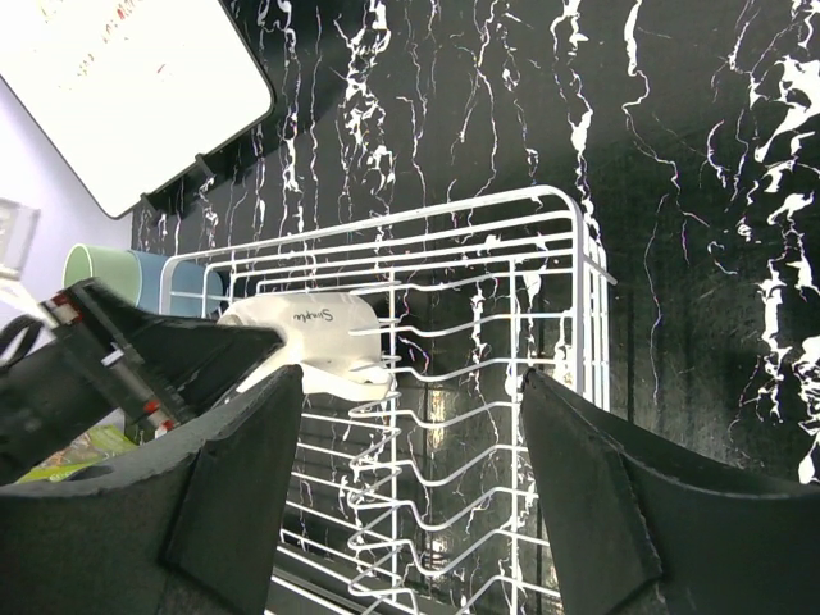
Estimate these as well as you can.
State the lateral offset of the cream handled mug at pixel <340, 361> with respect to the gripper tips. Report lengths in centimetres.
Left 5.4 centimetres.
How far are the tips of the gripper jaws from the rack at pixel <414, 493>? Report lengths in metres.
Approximately 0.301 metres.
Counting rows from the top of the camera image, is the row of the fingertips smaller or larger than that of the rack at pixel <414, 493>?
Smaller.
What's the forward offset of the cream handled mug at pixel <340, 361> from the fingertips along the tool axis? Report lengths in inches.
Approximately 5.3 inches.
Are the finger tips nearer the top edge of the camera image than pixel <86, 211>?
No.
